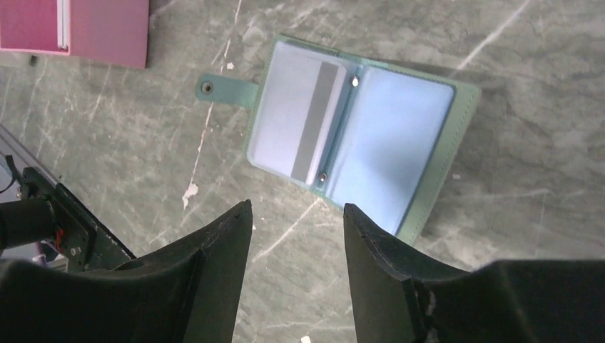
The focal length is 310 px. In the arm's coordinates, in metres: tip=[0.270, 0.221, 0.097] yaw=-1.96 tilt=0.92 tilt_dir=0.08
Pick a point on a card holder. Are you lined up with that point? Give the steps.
Card holder: at (359, 123)
Spot straight below the gripper: (353, 190)
Offset right in the image: about 0.004 m
Offset up in the image: about 0.044 m
Image right, in the arm's axes = (cos(yaw), sin(yaw)) = (cos(-1.96), sin(-1.96)) = (-0.379, -0.925)
Image up, in the arm's axes = (-sin(yaw), cos(yaw)) = (0.925, -0.379)
Move = offset right * image right + offset up * image up = 0.004 * (-0.379, -0.925) + 0.044 * (0.925, -0.379) = (0.039, -0.020) m
New position = tip + move = (0.270, 0.221) + (0.039, -0.020) = (0.309, 0.201) m
Distance to move = sqrt(0.039^2 + (-0.020)^2) = 0.044 m
Lined up (within 0.02 m)? 0.044 >= 0.02, so no
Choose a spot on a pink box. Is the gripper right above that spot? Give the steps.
Pink box: at (108, 23)
Spot straight below the gripper: (353, 190)
Offset right in the image: about -0.227 m
Offset up in the image: about 0.142 m
Image right, in the arm's axes = (cos(yaw), sin(yaw)) = (cos(-1.96), sin(-1.96)) = (-0.379, -0.925)
Image up, in the arm's axes = (-sin(yaw), cos(yaw)) = (0.925, -0.379)
Move = offset right * image right + offset up * image up = -0.227 * (-0.379, -0.925) + 0.142 * (0.925, -0.379) = (0.217, 0.156) m
New position = tip + move = (0.270, 0.221) + (0.217, 0.156) = (0.487, 0.377) m
Distance to move = sqrt(0.217^2 + 0.156^2) = 0.267 m
Lined up (within 0.02 m)? 0.267 >= 0.02, so no
